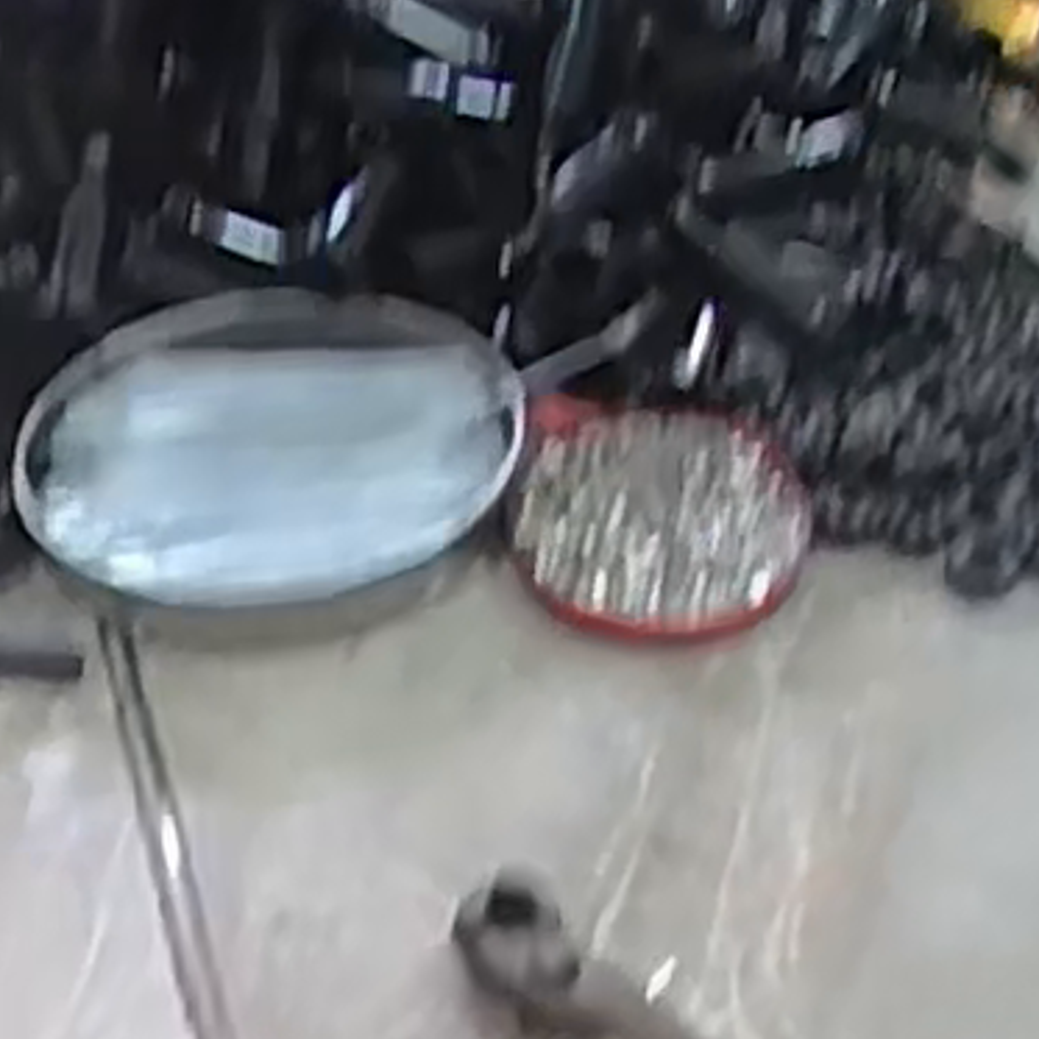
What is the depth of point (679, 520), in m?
0.543
